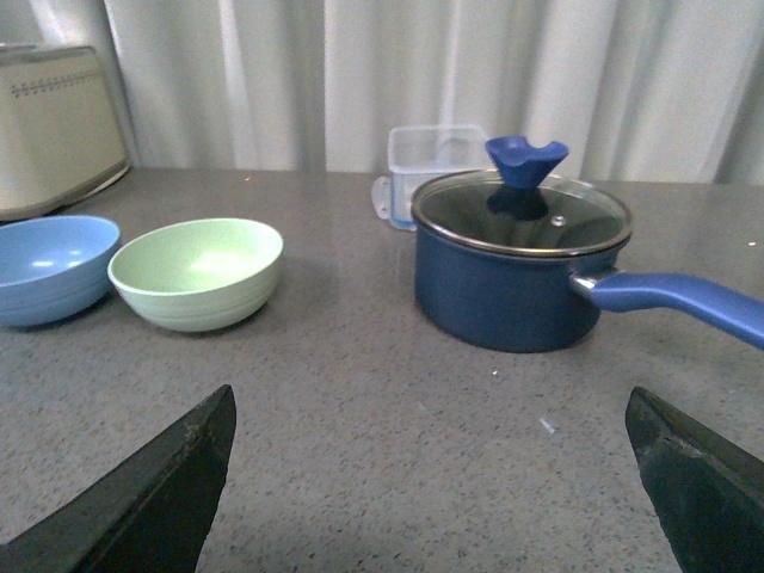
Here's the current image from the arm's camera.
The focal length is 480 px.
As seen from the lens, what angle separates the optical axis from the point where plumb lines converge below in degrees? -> 57°
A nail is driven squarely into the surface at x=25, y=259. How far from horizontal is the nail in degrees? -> 55°
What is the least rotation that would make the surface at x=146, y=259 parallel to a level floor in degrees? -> 60°
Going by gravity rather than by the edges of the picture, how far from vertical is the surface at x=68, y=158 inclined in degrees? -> 3°
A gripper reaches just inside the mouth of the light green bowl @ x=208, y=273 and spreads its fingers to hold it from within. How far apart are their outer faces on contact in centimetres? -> 12 centimetres
